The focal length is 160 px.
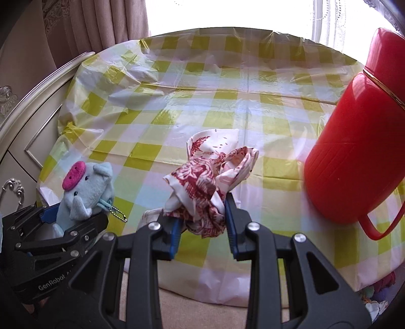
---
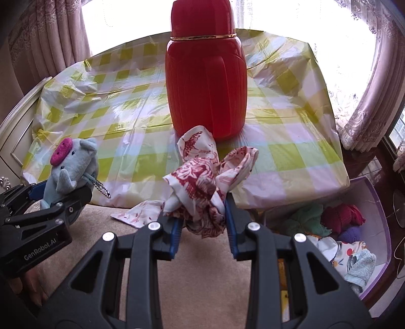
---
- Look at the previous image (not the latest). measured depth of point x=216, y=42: 40.6cm
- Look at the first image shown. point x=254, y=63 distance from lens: 41.2cm
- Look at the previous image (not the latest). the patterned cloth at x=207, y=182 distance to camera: 9.1cm
